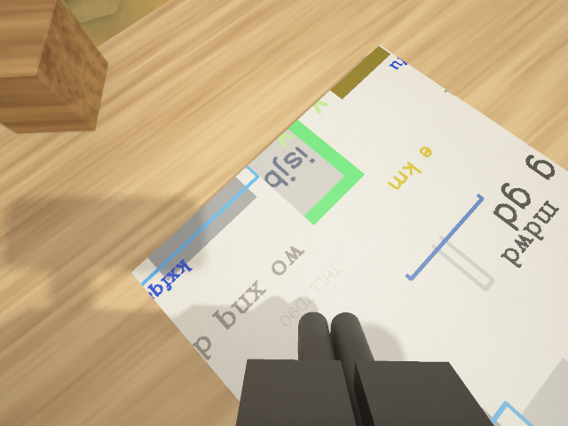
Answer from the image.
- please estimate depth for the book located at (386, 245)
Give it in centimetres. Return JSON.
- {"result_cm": 12.1}
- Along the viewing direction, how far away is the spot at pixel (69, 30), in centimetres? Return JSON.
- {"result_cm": 13.8}
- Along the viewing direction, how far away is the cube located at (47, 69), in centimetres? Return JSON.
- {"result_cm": 12.6}
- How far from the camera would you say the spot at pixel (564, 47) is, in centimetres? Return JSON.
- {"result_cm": 15.3}
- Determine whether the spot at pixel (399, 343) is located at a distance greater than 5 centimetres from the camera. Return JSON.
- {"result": true}
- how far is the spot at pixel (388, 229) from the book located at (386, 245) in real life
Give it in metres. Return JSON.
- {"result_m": 0.006}
